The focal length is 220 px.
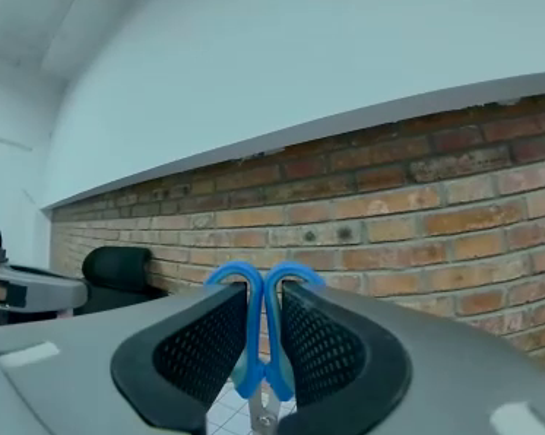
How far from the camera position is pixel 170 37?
0.685m

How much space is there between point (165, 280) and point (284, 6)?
3.250 ft

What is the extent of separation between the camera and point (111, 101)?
88.3cm

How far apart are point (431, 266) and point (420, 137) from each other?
27.8 centimetres

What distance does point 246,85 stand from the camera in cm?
47.9

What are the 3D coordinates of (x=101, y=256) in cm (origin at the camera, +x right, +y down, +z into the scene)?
(-71.1, 19.0, 79.3)

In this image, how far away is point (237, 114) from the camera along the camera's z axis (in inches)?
19.11

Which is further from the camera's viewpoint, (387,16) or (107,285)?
(107,285)

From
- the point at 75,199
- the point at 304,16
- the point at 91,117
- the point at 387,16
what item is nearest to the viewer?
the point at 387,16

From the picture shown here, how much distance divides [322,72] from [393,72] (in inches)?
5.71

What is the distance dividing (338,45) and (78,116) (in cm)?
187.8

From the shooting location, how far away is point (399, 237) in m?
0.445

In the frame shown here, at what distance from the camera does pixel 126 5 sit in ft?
3.573

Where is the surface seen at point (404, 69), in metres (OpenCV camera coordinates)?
(0.250, -0.263, 0.316)

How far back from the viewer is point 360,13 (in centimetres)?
34.6

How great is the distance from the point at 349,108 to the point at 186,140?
0.440 meters

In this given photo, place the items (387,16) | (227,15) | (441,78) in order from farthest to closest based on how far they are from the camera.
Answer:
(227,15)
(387,16)
(441,78)

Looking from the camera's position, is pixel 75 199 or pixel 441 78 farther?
pixel 75 199

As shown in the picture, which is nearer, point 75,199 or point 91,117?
point 91,117

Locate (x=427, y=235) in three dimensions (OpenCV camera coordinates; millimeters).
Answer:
(323, 48, 418)

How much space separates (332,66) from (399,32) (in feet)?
0.528

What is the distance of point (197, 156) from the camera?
0.563 metres

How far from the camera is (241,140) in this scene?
477 mm
